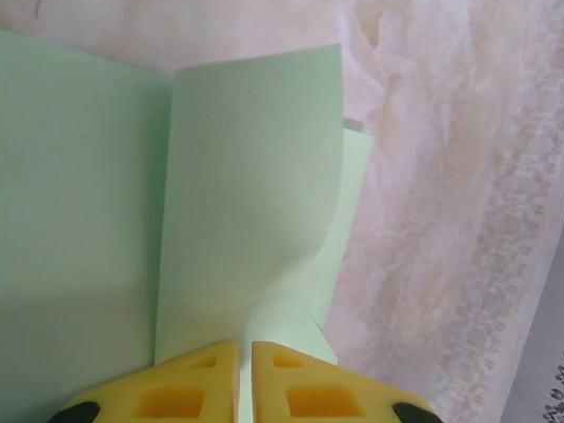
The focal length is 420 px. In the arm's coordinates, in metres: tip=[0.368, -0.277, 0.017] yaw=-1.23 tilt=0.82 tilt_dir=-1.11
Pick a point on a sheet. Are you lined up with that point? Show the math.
Sheet: at (38, 226)
Spot straight below the gripper: (239, 356)
Offset right in the image ~ -0.036 m
Offset up in the image ~ 0.044 m
Image right, in the arm's axes = (cos(yaw), sin(yaw)) = (cos(-1.23), sin(-1.23)) = (0.334, -0.942)
Image up, in the arm's axes = (-sin(yaw), cos(yaw)) = (0.942, 0.334)
Move = offset right * image right + offset up * image up = -0.036 * (0.334, -0.942) + 0.044 * (0.942, 0.334) = (0.029, 0.049) m
Goal = tip + move = (0.368, -0.277) + (0.029, 0.049) = (0.397, -0.228) m
Distance to move = sqrt(0.029**2 + 0.049**2) = 0.057 m
Lined up (within 0.02 m)? 0.057 >= 0.02, so no
